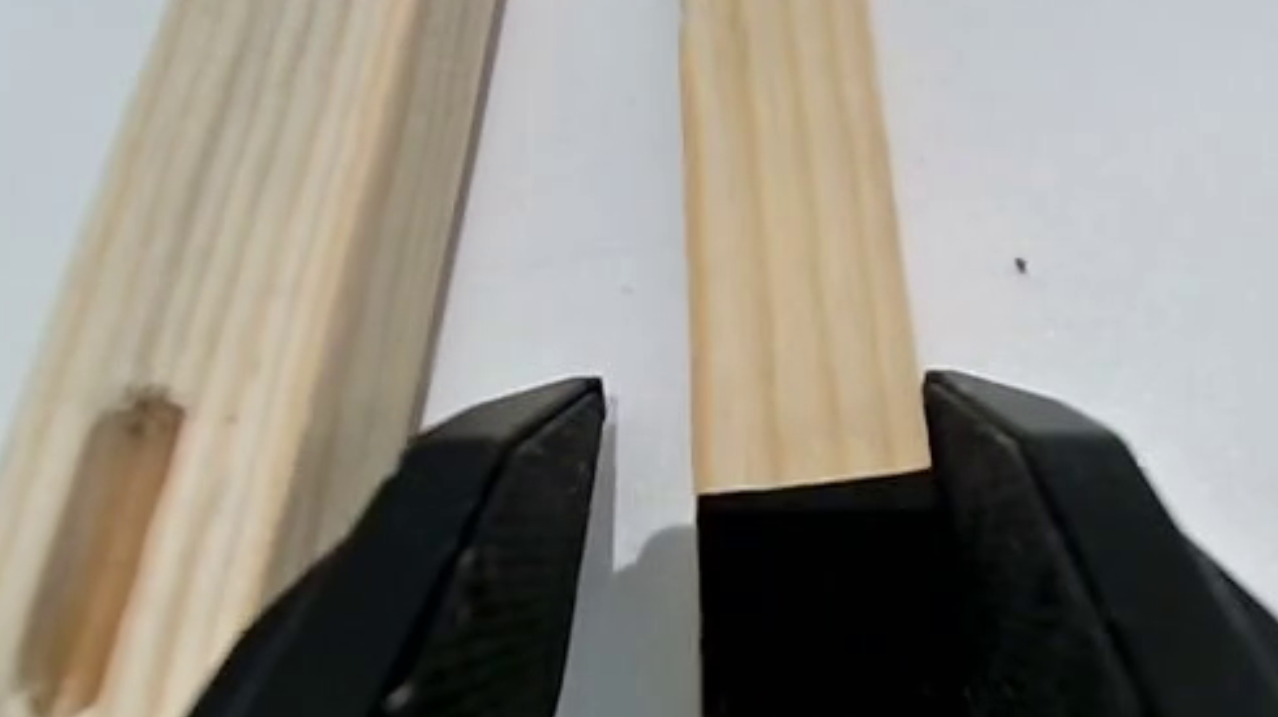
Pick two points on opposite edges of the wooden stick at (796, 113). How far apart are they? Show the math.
Real size ≈ 2.5 cm
Opposite edges: (684, 127), (881, 103)
Size in the image = sqrt((881 - 684)^2 + (127 - 103)^2) = 198 px
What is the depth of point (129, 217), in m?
0.093
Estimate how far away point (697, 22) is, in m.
0.104
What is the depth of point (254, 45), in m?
0.101
